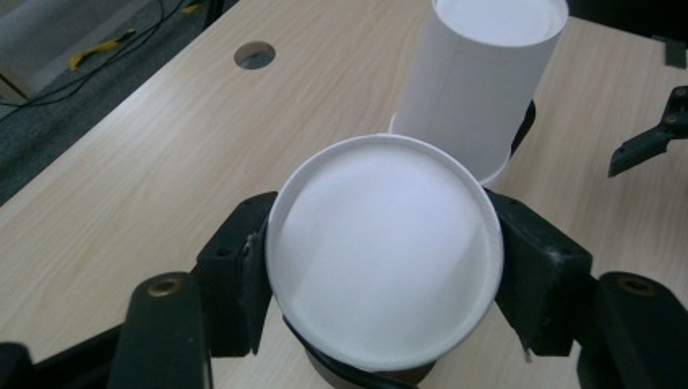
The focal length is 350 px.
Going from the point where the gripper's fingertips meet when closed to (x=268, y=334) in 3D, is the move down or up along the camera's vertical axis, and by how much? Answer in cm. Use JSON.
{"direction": "down", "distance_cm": 10.0}

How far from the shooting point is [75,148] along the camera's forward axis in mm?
354

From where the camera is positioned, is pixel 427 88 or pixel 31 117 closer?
pixel 427 88

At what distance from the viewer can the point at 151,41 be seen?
1359mm

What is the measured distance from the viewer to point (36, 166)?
43.35 inches

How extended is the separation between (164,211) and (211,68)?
18.2 centimetres

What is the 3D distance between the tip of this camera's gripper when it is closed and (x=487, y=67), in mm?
78

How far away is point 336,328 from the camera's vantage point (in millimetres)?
77

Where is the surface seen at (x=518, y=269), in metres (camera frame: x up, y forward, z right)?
(-0.017, 0.079, 0.039)

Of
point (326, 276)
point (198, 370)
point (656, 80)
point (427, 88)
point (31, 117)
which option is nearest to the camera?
point (198, 370)

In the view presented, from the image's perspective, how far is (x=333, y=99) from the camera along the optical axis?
1.244 ft

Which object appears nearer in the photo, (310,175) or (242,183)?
(310,175)

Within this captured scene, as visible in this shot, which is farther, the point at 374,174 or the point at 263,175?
the point at 263,175

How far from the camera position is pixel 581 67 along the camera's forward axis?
0.396m

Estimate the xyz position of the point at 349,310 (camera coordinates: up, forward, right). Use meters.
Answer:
(-0.026, 0.078, 0.001)

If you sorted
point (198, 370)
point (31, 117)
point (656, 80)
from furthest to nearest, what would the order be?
point (31, 117) > point (656, 80) > point (198, 370)

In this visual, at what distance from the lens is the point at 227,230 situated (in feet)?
0.260

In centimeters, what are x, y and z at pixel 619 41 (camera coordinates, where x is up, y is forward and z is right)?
(18.2, 41.4, 32.6)

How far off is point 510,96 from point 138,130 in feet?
1.169

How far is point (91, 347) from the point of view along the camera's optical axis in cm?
6.0

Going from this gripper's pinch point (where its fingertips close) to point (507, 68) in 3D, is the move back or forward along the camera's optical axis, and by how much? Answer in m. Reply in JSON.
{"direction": "forward", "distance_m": 0.023}

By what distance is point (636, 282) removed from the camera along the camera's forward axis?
64 mm

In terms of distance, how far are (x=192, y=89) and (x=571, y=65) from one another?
42.8 centimetres

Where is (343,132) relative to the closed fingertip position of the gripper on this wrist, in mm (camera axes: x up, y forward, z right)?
(71, 244, -11)

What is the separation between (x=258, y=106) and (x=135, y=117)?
0.131 metres

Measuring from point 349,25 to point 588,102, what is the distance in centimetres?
28.4

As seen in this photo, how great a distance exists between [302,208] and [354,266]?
19mm
